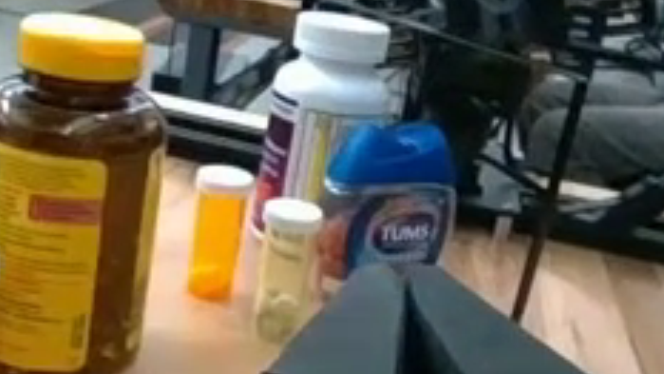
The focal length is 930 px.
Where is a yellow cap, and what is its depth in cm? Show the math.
Pixel: (81, 47)
Edge pixels: (18, 48), (143, 48)
Apparent span = 143 - 18 = 125 px
Real span ≈ 4.6 cm
Distance from the camera = focal length * real span / apparent span = 930 * 4.6 / 125 = 34.2 cm
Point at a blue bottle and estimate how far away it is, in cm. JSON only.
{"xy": [391, 181], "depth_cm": 45.8}
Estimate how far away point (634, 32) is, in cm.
57.1
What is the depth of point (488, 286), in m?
0.642
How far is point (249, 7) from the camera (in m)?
1.757
